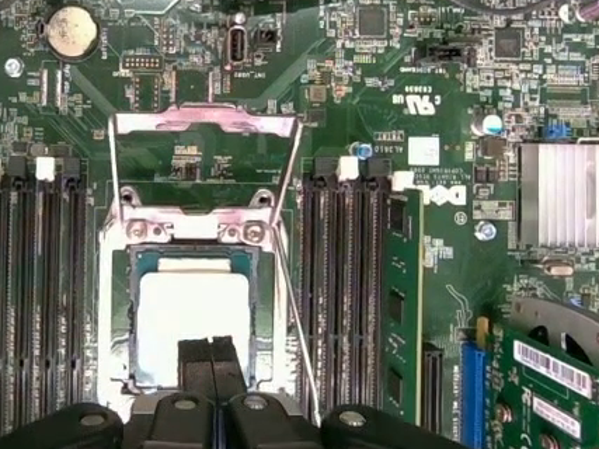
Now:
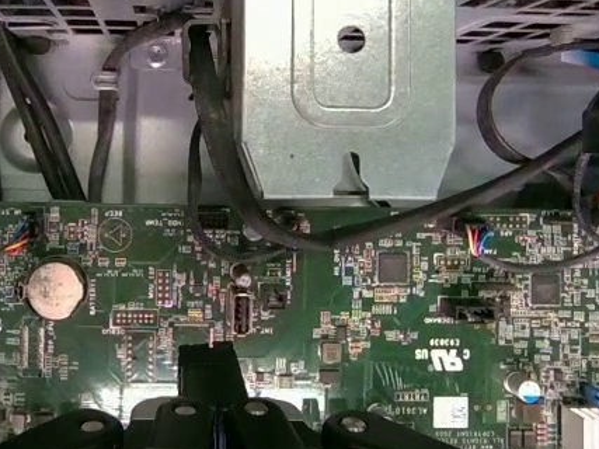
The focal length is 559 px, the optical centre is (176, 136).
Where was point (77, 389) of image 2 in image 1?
[90, 125]
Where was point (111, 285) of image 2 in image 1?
[121, 33]
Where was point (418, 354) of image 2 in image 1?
[395, 99]
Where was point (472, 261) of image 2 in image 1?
[442, 17]
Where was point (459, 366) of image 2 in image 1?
[431, 111]
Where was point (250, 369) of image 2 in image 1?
[243, 109]
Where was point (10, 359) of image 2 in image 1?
[31, 98]
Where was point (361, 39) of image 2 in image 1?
out of view
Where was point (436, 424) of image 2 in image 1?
[411, 161]
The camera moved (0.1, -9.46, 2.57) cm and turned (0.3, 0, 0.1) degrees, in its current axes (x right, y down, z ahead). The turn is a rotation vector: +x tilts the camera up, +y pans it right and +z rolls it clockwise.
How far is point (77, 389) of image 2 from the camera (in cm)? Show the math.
In image 1: (90, 125)
Lens distortion: small
Without the rotation = (90, 125) rotated by (-0.3, 0, -0.1) degrees = (90, 128)
Parallax in y = 128 - 389 = -261 px
Pixels from centre = 128 - 136 = -8 px
Depth = (focal length * move down - pixels from centre * move ahead) / parallax = (559 * (-9.46) - (-8) * 2.57) / (-261) = (-5288.14 - (-20.56)) / (-261) = -5267.58 / (-261) = 20.2 cm
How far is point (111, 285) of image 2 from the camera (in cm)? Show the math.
In image 1: (121, 33)
Lens distortion: small
Without the rotation = (121, 33) rotated by (-0.3, 0, -0.1) degrees = (121, 36)
Parallax in y = 36 - 285 = -249 px
Pixels from centre = 36 - 136 = -100 px
Depth = (focal length * move down - pixels from centre * move ahead) / parallax = (559 * (-9.46) - (-100) * 2.57) / (-249) = (-5288.14 - (-257)) / (-249) = -5031.14 / (-249) = 20.2 cm
